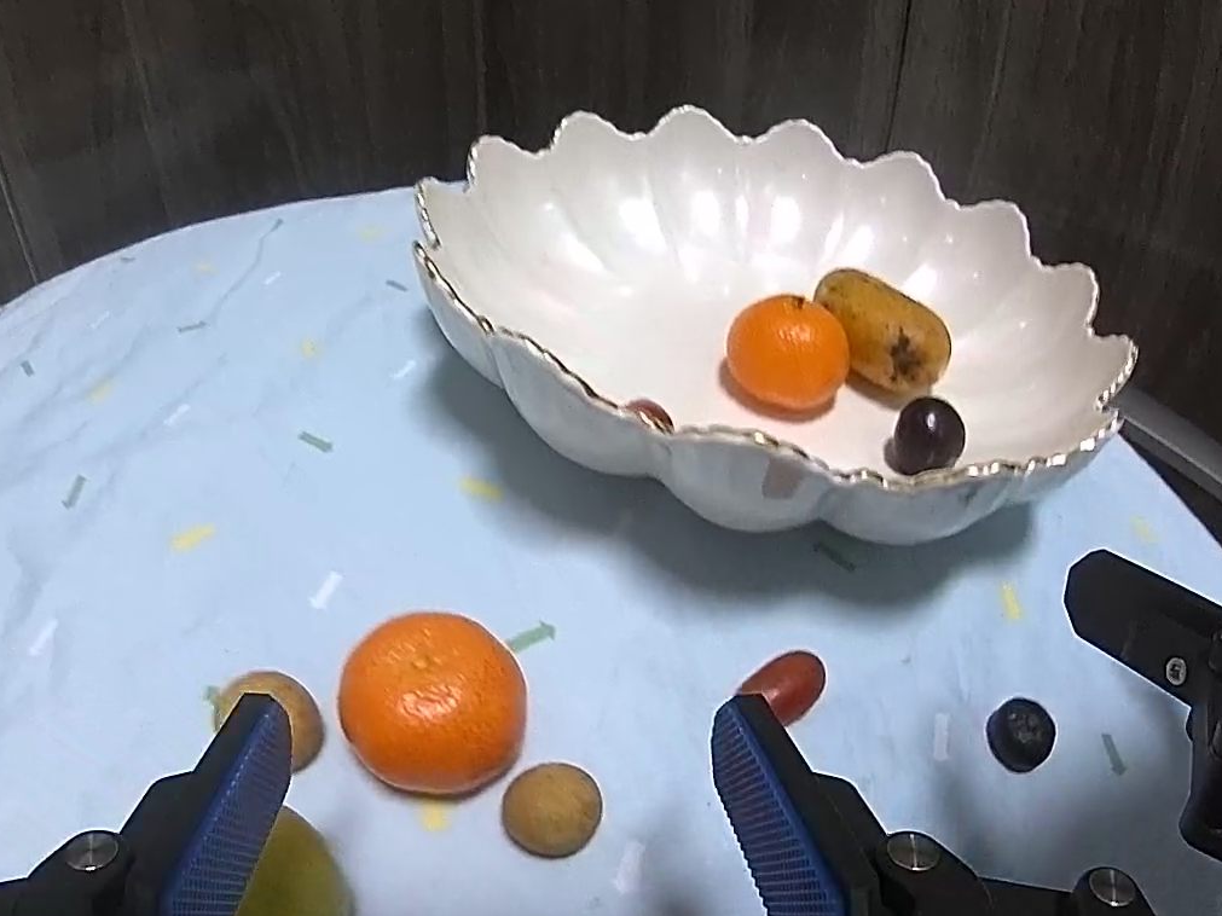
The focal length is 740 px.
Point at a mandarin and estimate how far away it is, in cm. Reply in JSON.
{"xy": [432, 703], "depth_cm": 16.1}
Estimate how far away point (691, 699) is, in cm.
19.2
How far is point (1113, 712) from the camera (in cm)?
17.0
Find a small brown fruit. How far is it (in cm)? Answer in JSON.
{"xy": [552, 807], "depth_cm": 15.7}
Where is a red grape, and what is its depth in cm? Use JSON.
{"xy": [785, 683], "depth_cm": 18.0}
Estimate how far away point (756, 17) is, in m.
0.42
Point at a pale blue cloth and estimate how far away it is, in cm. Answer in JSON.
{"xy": [123, 562], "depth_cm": 22.7}
